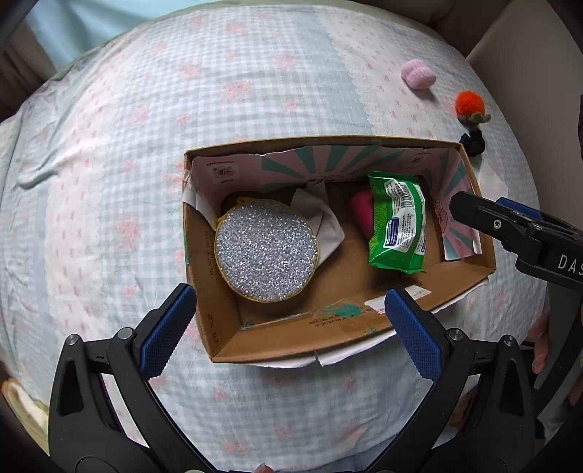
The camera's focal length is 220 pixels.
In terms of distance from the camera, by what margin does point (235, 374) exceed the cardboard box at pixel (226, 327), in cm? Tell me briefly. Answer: Point (235, 374) is 4.0 cm farther back.
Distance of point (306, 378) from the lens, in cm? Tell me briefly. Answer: That's 22.9 cm.
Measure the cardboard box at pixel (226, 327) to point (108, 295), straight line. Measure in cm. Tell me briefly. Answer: Straight line: 20.0 cm.
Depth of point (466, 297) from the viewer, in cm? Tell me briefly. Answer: Looks like 26.9 cm.
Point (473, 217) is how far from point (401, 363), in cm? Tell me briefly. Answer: Around 24.9 cm, point to point.
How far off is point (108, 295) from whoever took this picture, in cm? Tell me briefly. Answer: It's roughly 22.2 cm from the lens.
